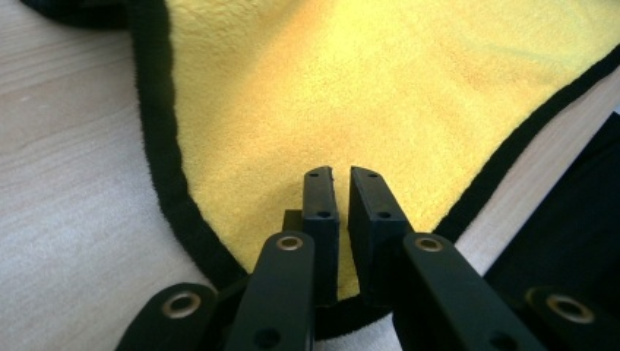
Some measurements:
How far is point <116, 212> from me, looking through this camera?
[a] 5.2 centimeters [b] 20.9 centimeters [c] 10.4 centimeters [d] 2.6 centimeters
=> [c]
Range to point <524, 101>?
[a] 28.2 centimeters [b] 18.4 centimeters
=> [b]
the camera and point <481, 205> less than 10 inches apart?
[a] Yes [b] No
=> [a]
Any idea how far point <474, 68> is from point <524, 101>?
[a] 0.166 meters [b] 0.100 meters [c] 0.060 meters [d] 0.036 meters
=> [d]
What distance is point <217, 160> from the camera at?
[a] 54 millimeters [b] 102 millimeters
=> [b]
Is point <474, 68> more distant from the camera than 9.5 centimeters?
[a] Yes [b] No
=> [a]
